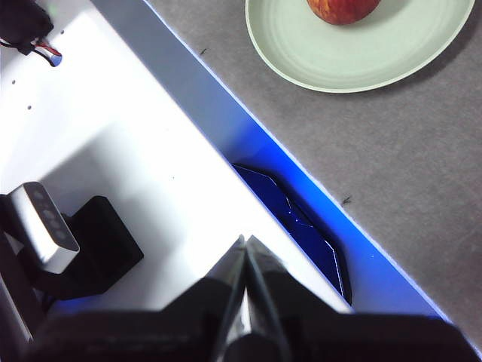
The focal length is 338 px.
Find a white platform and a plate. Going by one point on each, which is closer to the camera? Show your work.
White platform: pixel (113, 150), depth ~ 38.5 cm
Plate: pixel (362, 52), depth ~ 31.8 cm
Compare the depths: 31.8 < 38.5
Closer: plate
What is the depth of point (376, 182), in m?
0.30
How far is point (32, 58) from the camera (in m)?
0.45
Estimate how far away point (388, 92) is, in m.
0.31
